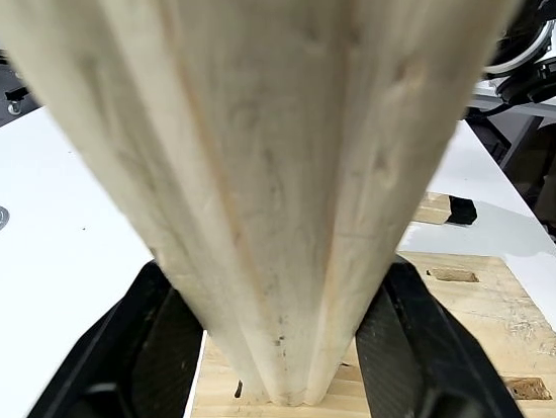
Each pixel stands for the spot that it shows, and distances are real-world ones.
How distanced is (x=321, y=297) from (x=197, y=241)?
27 mm

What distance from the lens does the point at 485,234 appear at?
0.320m

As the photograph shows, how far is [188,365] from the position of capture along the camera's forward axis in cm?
7.0

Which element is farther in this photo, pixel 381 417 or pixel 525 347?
pixel 525 347

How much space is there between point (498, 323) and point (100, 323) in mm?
223

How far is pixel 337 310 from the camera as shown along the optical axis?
65 mm

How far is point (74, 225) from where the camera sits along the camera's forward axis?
27.3cm

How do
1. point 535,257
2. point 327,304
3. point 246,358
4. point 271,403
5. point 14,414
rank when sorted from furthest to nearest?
point 535,257, point 14,414, point 271,403, point 246,358, point 327,304

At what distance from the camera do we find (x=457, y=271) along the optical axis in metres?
0.205

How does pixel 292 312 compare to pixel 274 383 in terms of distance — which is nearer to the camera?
pixel 292 312

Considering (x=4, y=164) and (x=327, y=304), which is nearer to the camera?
(x=327, y=304)

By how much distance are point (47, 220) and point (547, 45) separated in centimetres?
45.3

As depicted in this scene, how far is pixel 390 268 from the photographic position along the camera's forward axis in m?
0.067

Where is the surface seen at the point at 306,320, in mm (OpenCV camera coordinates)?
(6, 25, 67)

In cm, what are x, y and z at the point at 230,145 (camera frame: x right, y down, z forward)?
(-0.6, -0.8, 4.1)

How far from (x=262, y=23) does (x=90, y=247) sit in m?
0.275

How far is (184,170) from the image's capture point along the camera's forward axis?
0.145 feet

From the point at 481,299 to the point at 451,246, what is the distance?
11.2 cm

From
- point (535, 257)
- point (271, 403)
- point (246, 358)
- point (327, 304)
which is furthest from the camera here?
point (535, 257)

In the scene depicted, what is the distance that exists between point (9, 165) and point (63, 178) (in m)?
0.062

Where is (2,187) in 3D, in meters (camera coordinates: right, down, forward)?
(-0.262, -0.020, 0.299)

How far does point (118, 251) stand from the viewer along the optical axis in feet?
0.837

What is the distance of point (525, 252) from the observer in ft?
0.999
